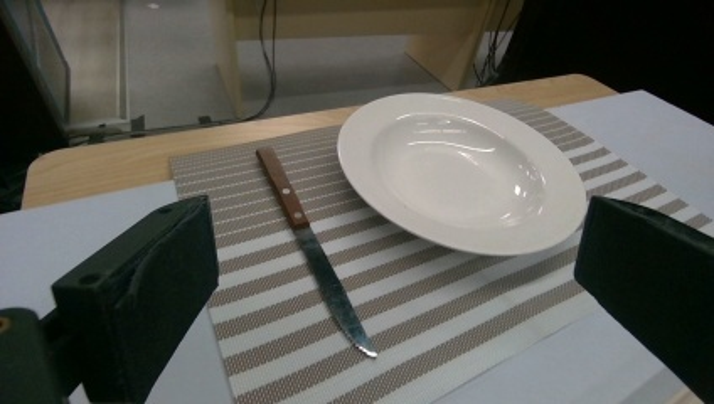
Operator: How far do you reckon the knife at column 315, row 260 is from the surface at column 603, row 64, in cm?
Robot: 128.6 centimetres
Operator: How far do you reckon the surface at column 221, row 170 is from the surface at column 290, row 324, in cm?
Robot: 16.1 centimetres
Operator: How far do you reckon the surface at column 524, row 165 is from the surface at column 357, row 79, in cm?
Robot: 176.4 centimetres
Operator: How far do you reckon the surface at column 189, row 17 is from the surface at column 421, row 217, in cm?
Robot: 254.6 centimetres
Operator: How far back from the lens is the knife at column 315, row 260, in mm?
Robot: 260 millimetres
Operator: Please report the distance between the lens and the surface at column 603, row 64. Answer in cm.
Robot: 114.2 centimetres
